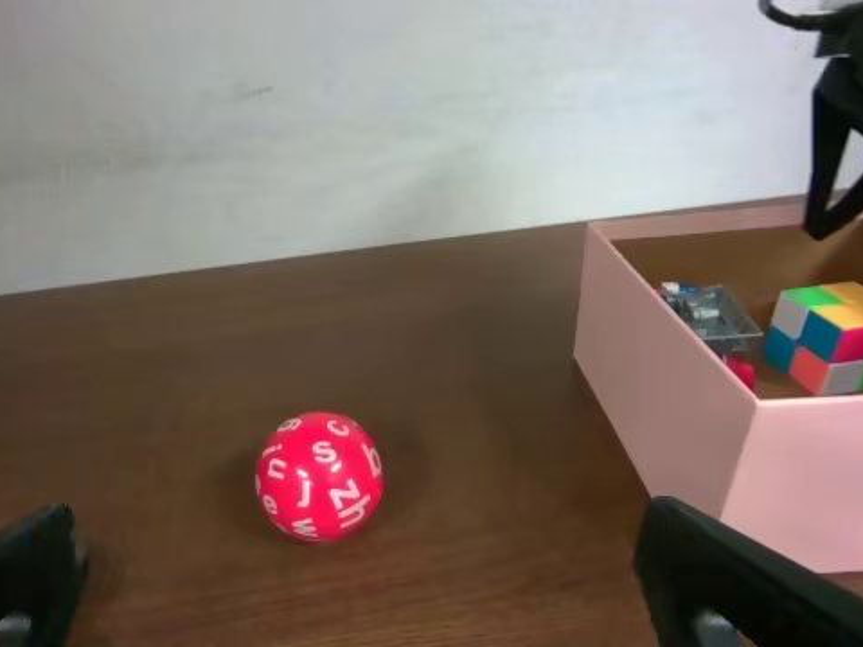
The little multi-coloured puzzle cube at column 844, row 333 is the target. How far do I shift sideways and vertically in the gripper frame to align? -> Right by 28.1 centimetres, down by 8.1 centimetres
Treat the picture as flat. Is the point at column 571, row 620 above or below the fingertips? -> Below
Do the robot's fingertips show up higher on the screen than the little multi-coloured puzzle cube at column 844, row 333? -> No
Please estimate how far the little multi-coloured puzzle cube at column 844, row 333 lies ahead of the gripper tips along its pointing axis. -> Roughly 23.3 centimetres
